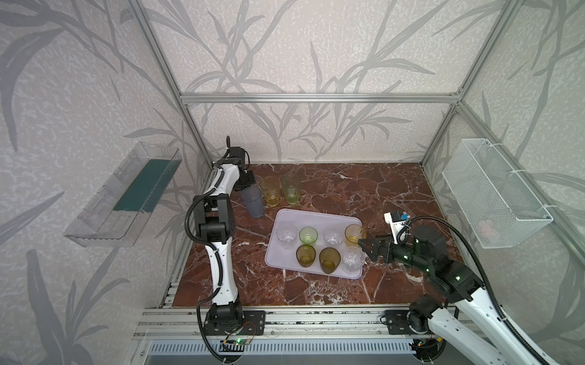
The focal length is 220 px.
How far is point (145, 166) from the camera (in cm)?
78.0
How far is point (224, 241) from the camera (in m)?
0.62
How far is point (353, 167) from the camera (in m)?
1.23
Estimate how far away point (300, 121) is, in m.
1.09
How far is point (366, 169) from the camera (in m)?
1.22
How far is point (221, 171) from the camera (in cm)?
71.2
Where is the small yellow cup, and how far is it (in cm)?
(352, 235), 92.9 cm
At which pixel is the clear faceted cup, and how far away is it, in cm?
(287, 235), 95.2 cm
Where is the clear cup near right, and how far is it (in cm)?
(333, 237), 95.5 cm
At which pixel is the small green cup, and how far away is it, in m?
(307, 234), 0.930 m
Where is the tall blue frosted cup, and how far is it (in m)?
(253, 199), 0.915 m
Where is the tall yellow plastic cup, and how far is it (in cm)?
(272, 192), 100.3 cm
